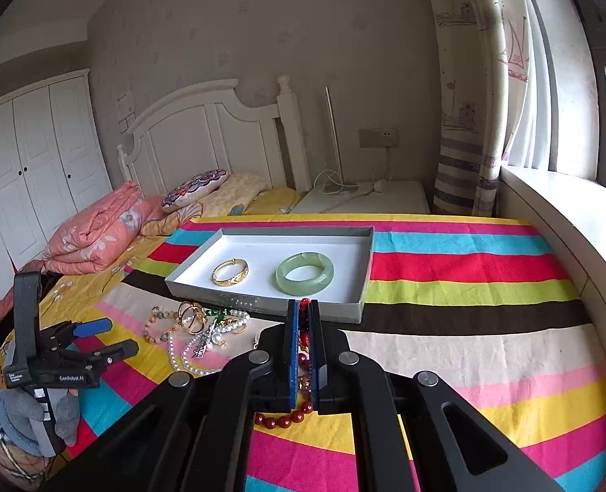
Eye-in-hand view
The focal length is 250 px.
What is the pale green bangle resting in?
A shallow grey and white tray
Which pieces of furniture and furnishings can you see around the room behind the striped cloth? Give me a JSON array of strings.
["white wardrobe", "bed with white headboard", "pillows", "pink quilt", "white bedside table", "curtain"]
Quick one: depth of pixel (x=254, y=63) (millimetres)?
about 1006mm
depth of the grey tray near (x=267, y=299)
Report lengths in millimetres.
about 282mm
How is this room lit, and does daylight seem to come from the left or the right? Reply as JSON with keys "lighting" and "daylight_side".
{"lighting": "natural daylight", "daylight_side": "right"}
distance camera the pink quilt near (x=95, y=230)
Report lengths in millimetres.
about 882mm
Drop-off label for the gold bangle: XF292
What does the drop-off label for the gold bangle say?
The drop-off label for the gold bangle says XF292.
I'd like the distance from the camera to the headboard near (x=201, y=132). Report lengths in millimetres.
about 1251mm
